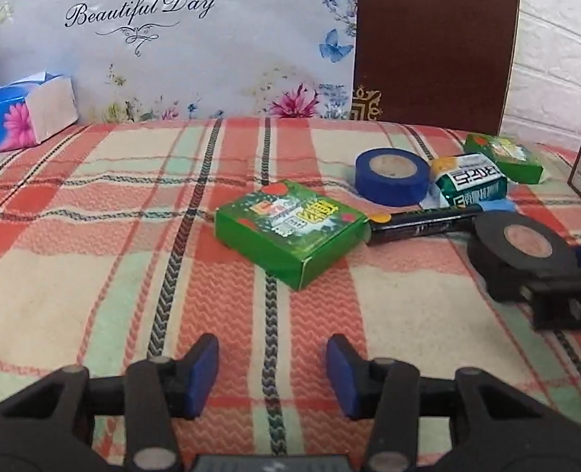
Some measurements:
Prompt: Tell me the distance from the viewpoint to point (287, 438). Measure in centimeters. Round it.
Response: 12 cm.

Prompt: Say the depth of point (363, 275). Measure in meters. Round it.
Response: 0.20 m.

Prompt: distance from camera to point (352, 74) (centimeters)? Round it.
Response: 41 cm.

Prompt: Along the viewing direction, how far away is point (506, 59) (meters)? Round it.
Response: 0.41 m.

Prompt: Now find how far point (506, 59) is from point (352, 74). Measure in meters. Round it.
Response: 0.20 m.

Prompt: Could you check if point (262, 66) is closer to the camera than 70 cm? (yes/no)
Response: Yes.

